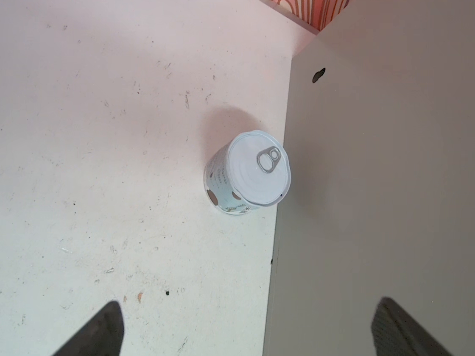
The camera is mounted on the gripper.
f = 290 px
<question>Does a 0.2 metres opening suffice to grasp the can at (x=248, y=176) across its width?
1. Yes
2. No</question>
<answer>1</answer>
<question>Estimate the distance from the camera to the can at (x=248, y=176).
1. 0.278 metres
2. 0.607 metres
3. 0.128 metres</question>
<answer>1</answer>
